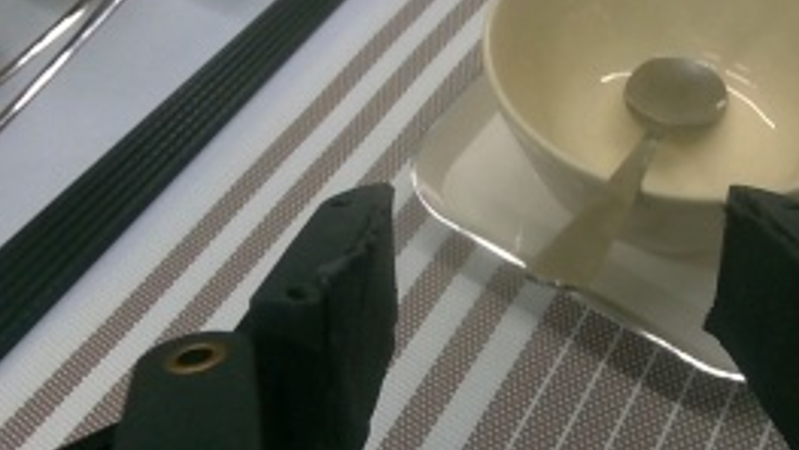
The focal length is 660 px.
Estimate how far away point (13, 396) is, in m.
0.224
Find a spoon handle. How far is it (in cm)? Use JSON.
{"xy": [101, 7], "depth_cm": 33.9}
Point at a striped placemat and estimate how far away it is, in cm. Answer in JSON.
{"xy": [557, 439], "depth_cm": 19.9}
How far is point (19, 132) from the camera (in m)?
0.296
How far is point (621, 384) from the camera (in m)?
0.207
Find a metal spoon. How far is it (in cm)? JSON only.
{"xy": [675, 92], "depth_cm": 24.2}
